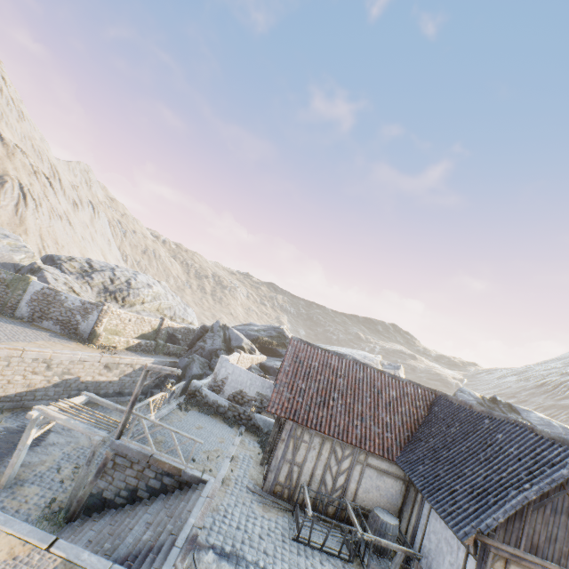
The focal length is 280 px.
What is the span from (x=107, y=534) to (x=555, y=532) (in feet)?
41.1

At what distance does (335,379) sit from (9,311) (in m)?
24.6

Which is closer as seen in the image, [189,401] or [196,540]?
[196,540]

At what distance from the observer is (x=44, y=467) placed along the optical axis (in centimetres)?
1282

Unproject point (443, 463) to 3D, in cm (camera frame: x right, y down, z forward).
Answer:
(533, 602, 955)

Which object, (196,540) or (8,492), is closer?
(196,540)

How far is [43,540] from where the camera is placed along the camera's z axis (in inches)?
248

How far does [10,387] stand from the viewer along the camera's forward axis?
15.9m

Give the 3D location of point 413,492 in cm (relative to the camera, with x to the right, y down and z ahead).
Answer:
(488, 786, 1073)

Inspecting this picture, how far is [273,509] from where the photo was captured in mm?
10328

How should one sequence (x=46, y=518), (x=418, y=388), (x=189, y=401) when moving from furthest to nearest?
(x=189, y=401)
(x=418, y=388)
(x=46, y=518)

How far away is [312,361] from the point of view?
13.9 metres

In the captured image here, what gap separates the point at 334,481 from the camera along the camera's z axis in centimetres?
1106

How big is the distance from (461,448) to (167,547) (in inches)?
372

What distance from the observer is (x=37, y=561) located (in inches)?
231

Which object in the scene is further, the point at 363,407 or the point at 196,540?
the point at 363,407

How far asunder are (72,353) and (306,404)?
15.8m

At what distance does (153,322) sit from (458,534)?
85.8 ft

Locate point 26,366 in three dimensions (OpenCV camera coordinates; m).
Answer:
(-14.78, 4.71, 16.28)

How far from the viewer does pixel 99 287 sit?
29531 mm

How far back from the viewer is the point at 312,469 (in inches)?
440

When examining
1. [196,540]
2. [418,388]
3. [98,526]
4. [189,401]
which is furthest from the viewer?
[189,401]

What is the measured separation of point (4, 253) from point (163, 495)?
26.7 meters
